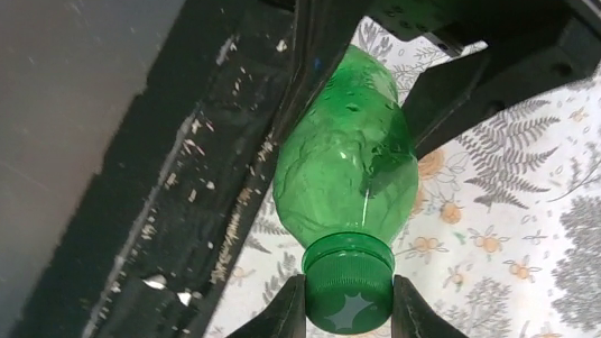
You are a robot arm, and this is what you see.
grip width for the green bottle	56 mm
